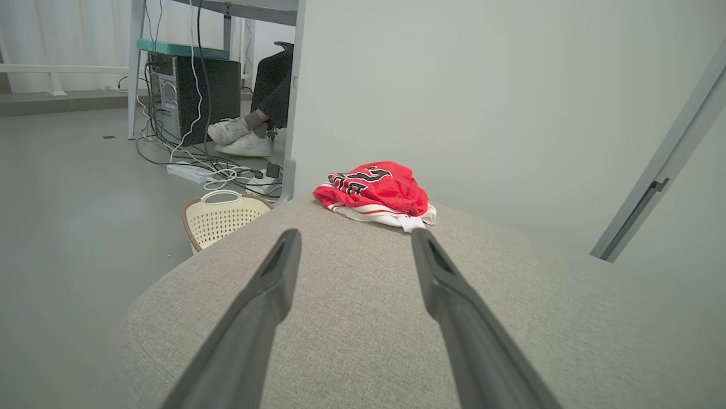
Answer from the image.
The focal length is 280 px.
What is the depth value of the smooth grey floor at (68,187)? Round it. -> About 97cm
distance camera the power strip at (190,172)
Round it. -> About 121cm
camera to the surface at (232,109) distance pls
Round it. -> About 154cm
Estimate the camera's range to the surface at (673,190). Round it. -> About 62cm
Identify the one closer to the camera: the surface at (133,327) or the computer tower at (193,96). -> The surface at (133,327)
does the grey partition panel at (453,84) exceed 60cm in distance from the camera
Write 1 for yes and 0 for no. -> 1
